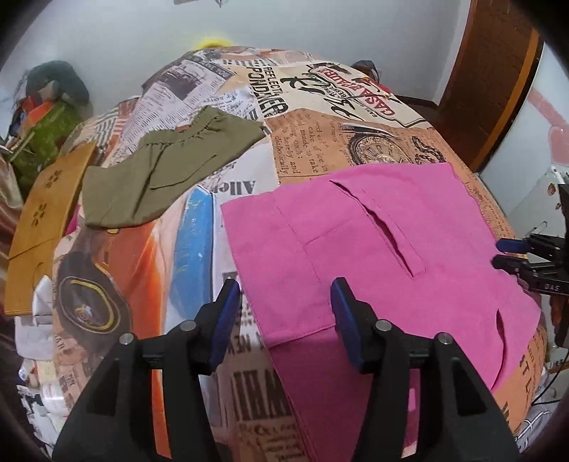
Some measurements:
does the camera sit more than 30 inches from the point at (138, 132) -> No.
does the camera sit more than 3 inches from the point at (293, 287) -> Yes.
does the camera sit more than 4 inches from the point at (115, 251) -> Yes.
